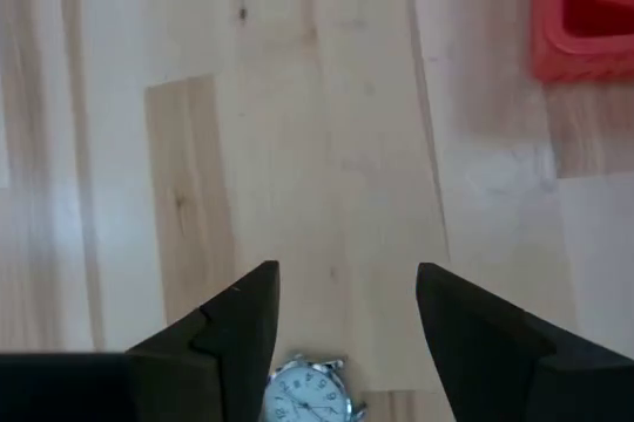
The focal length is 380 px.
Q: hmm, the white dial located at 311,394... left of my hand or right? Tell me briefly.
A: Left.
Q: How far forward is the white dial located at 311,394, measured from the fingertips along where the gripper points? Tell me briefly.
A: About 2.7 cm, forward only.
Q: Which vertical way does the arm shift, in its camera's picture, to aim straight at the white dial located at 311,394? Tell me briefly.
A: Down, in its own frame.
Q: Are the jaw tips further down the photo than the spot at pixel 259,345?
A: No.
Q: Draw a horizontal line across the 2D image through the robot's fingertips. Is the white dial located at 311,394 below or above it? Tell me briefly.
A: The white dial located at 311,394 appears below the robot's fingertips in the 2D image.
